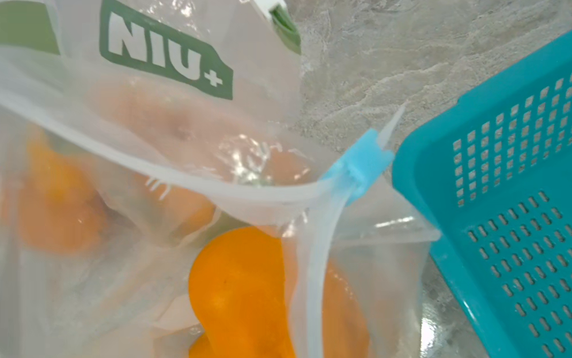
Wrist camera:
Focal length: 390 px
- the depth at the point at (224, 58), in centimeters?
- Depth: 17.6 cm.
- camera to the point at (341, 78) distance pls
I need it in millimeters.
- The camera is 411 mm from the point at (341, 78).
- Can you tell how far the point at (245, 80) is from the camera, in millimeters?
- Depth: 180 mm.
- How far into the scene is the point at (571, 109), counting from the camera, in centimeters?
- About 27.4 cm.
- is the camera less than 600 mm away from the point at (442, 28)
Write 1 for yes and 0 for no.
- 1
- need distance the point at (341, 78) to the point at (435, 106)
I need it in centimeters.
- I get 10.2 cm.
